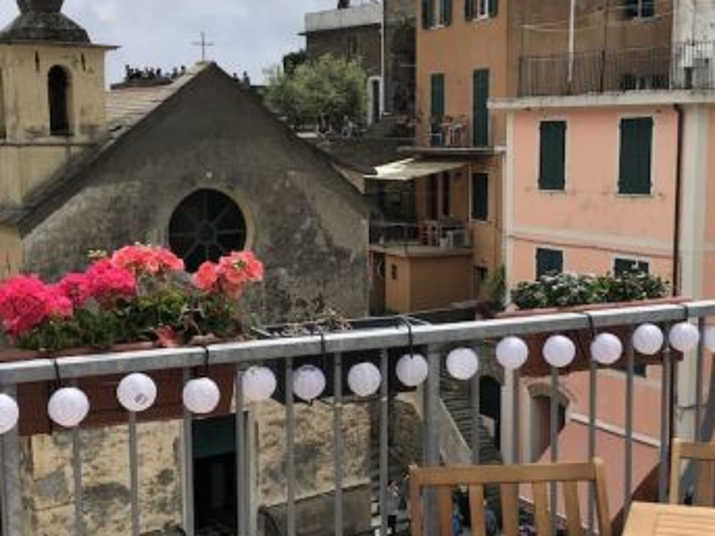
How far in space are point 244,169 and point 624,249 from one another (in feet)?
25.3

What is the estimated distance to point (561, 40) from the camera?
93.9 feet

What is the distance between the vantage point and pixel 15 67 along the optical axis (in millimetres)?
19588

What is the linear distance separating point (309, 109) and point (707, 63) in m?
16.4

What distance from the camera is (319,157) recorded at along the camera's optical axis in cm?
2077

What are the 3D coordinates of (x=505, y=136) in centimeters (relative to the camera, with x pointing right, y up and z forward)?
(370, 328, 2732)

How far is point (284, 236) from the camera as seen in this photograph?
67.4ft

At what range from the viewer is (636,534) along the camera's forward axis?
133 inches

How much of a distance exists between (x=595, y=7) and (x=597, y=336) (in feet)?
86.1

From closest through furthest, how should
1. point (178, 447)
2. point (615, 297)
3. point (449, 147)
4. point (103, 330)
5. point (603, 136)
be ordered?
1. point (103, 330)
2. point (615, 297)
3. point (178, 447)
4. point (603, 136)
5. point (449, 147)

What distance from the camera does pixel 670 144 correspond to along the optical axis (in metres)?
20.5

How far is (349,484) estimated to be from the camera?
21.2 m

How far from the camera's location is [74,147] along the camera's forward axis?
19.9m

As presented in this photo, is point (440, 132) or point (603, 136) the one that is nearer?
point (603, 136)

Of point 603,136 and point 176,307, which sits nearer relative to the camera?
point 176,307

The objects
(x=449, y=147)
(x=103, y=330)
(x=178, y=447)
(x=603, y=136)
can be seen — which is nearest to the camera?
(x=103, y=330)

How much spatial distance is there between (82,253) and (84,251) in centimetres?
15

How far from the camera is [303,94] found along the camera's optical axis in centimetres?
3678

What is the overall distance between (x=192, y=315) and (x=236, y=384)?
1508mm

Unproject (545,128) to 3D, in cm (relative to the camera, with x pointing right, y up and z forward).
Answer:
(404, 300, 2349)

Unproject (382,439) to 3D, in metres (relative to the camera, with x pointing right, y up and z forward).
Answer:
(0.09, -0.62, 3.95)

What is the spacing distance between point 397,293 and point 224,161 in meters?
11.4

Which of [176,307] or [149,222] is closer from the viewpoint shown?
[176,307]
